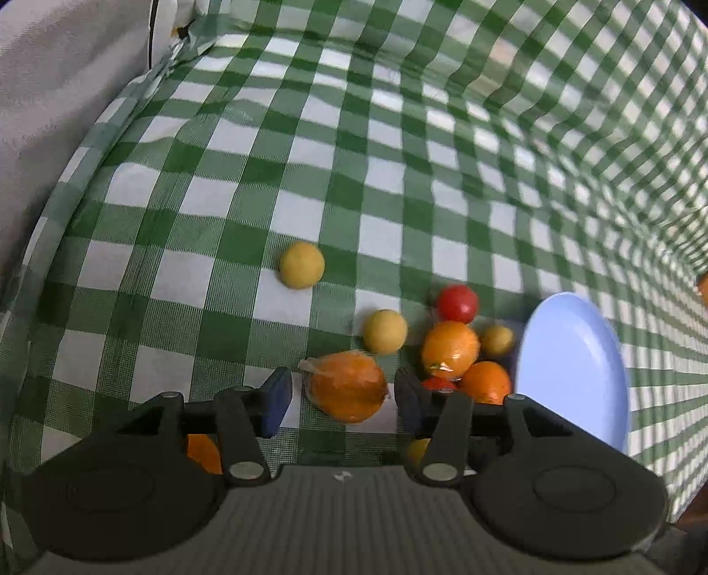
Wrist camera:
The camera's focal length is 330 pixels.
Estimate the distance between the camera and point column 248, row 84. In centimeters, please. Digits only.
24.9
What is the distance between the camera and point column 249, row 278? In centimeters, please. Digits only.
19.1
Quick one: depth of point column 443, row 219? In centimeters, please. Digits only.
26.1
